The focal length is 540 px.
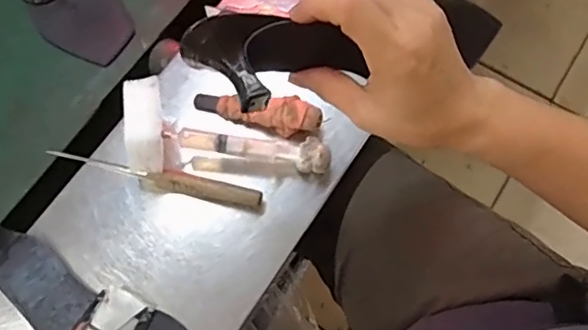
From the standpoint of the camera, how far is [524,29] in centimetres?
149.9

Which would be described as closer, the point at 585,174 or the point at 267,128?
the point at 585,174

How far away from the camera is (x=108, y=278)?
1.437ft

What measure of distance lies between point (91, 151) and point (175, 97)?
89 mm

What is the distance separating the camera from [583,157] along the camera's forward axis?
0.34 m

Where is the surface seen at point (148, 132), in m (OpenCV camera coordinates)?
(-0.113, -0.025, 0.415)

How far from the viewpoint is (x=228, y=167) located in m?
0.50

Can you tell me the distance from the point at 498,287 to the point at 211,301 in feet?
0.79

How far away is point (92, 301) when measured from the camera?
0.43m

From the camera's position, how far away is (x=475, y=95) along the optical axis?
328 millimetres

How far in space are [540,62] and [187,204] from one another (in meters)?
1.31

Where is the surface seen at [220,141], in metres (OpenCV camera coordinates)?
(-0.061, -0.019, 0.448)

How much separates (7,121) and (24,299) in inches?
7.54

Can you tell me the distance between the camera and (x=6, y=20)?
0.56 m

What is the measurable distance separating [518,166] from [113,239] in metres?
0.32

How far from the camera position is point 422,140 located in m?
0.33

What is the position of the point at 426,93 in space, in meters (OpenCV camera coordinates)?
(0.076, -0.041, 0.308)

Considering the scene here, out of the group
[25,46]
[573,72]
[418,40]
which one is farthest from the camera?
[573,72]

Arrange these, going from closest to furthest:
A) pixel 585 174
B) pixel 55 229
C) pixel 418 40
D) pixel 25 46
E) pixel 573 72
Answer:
pixel 418 40 < pixel 585 174 < pixel 55 229 < pixel 25 46 < pixel 573 72

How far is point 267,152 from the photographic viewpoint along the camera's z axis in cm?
45.4

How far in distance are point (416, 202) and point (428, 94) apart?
19.6 cm

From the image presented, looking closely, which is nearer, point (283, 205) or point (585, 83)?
point (283, 205)

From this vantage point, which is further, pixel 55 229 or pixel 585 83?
pixel 585 83
